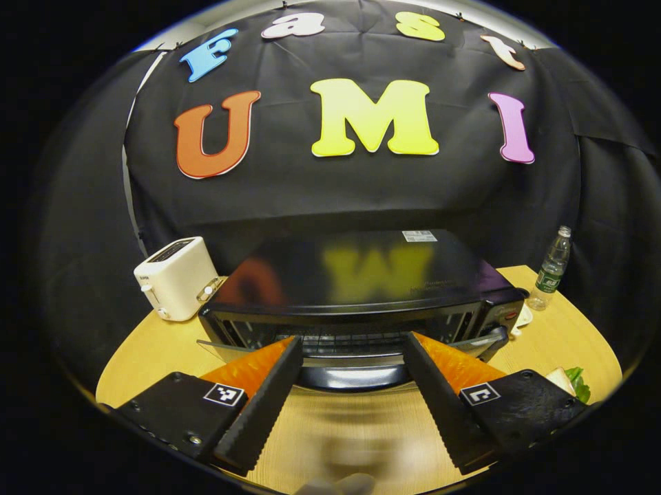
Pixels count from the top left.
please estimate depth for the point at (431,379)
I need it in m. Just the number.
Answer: 0.084
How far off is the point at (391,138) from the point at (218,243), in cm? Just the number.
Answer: 56.2
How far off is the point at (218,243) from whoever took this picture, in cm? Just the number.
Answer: 57.5
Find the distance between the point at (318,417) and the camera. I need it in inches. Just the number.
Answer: 7.8
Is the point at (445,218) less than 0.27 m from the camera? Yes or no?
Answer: No.
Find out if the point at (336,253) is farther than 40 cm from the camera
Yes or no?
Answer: No.
